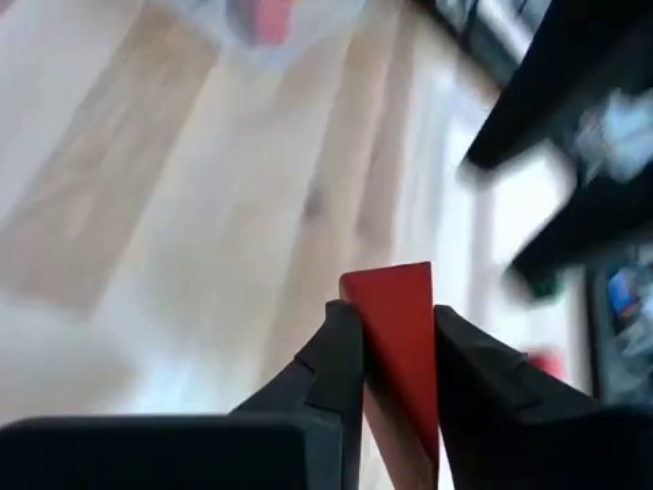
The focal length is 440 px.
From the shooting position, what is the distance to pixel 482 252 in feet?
1.360

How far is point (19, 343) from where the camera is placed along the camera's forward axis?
18.4cm

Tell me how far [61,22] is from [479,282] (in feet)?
1.156

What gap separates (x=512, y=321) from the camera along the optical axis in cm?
41.5

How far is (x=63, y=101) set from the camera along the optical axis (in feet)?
0.719

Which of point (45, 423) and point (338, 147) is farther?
point (338, 147)

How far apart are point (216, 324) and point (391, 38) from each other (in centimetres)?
31.9

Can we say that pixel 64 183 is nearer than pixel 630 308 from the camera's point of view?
Yes

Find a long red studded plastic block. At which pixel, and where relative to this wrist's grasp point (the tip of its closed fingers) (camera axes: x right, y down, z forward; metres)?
(397, 357), offset (-0.003, 0.004, -0.018)

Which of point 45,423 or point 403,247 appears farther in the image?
point 403,247

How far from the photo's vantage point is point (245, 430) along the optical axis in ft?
0.121

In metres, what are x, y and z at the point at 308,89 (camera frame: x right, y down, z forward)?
(-0.013, -0.115, 0.327)

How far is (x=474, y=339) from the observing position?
0.083 m

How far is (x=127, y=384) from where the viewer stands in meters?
0.203

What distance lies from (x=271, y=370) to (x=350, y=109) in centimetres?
21.0

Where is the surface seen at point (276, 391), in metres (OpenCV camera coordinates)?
(-0.007, 0.022, 0.066)

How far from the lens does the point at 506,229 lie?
18.02 inches

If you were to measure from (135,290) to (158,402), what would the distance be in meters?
0.053
